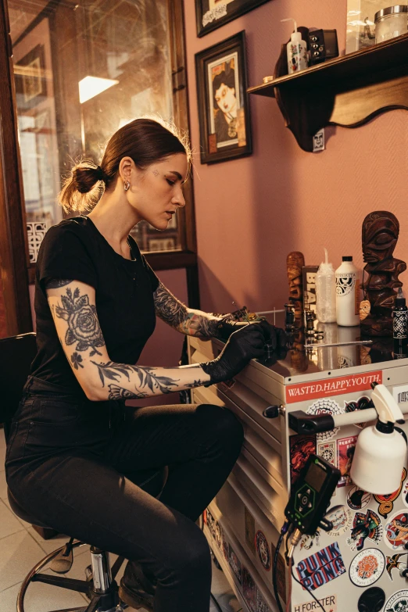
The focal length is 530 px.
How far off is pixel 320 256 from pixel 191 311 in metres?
0.55

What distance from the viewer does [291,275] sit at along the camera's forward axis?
1770 mm

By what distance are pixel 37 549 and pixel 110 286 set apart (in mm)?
1193

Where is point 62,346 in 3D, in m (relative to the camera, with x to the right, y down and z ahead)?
(-0.34, 0.10, 1.25)

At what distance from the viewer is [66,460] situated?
1207mm

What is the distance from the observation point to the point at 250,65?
2156 mm

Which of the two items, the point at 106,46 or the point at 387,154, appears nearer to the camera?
the point at 387,154

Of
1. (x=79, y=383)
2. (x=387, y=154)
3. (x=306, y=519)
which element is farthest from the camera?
(x=387, y=154)

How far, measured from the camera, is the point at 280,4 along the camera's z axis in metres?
1.95

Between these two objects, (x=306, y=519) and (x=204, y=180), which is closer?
(x=306, y=519)

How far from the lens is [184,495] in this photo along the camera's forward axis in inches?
55.2

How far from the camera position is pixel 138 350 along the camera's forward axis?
56.7 inches

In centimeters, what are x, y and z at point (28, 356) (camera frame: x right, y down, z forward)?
(-53, 15, 159)

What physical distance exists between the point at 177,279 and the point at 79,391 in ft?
4.88

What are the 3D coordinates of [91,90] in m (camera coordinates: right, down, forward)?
(-0.55, -1.05, 2.56)

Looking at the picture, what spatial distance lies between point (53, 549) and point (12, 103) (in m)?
1.81

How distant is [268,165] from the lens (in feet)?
6.96

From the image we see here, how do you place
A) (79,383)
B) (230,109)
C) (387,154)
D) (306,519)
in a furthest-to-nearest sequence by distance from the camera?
(230,109) → (387,154) → (79,383) → (306,519)

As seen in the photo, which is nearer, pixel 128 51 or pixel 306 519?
pixel 306 519

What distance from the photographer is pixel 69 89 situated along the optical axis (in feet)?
8.25

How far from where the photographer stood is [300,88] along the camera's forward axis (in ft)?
5.81

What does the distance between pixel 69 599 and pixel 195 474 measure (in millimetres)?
680

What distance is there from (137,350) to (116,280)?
0.21 m
